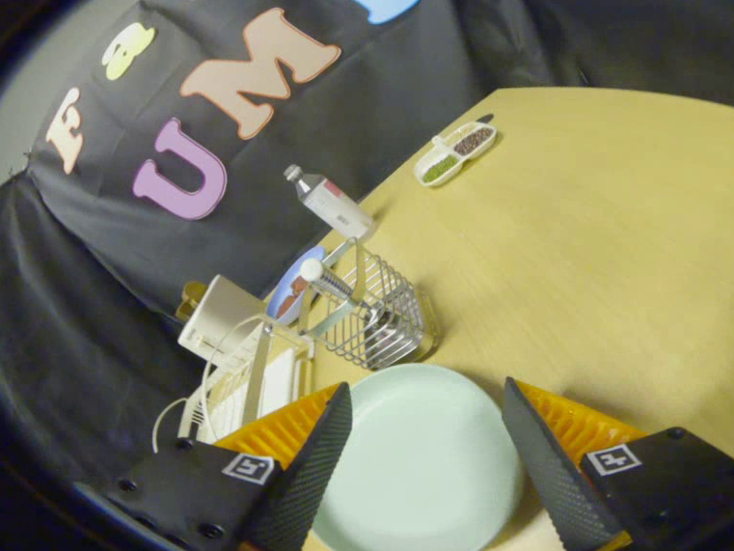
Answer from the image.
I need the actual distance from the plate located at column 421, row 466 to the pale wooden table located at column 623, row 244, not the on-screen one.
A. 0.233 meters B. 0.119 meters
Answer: A
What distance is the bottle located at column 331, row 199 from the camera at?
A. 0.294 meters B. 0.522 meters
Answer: B
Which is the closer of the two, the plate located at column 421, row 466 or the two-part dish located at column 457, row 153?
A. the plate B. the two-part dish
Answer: A
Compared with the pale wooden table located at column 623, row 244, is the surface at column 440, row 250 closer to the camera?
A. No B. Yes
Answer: A
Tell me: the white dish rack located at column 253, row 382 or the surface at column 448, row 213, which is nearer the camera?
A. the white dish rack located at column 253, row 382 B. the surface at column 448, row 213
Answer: A
